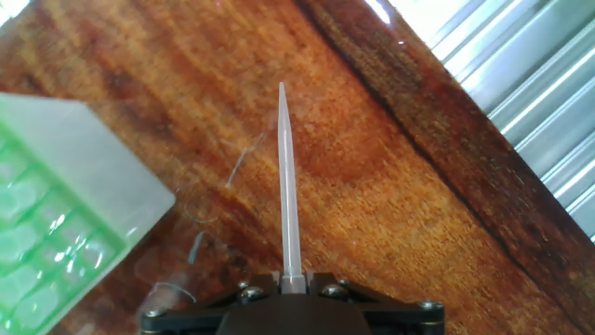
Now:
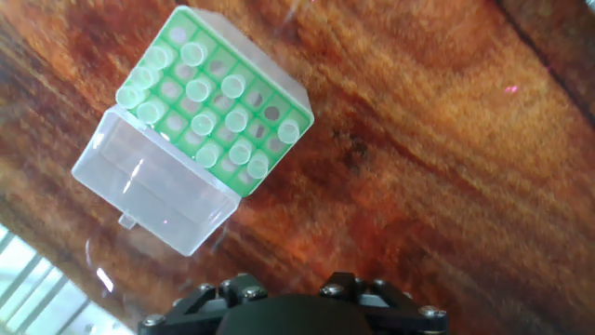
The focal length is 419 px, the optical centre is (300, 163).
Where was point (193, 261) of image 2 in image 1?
out of view
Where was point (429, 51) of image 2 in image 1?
[316, 158]
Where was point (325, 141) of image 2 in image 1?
[197, 253]
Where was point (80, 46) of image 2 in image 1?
out of view
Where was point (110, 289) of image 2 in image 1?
out of view
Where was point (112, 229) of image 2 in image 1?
out of view
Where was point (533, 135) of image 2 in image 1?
[435, 258]
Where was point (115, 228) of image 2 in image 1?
out of view
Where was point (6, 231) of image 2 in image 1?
out of view
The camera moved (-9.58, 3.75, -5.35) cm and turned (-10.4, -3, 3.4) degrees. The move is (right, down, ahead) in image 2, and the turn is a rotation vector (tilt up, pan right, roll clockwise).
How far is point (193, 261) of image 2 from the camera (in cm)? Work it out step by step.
Match in image 1: out of view, so can't triangulate
Depth: about 49.3 cm
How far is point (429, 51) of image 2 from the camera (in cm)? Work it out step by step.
Match in image 1: (316, 158)
Lens distortion: small
Corrected for the turn = (316, 158) rotated by (10.4, 3, -3.4) degrees = (336, 79)
Parallax in x = 336 - 429 = -93 px
Pixels from centre = 336 - 300 = 36 px
Depth = (focal length * move right - pixels from centre * move ahead) / parallax = (419 * (-9.58) - 36 * (-5.35)) / (-93) = (-4014.02 - (-192.6)) / (-93) = -3821.42 / (-93) = 41.1 cm
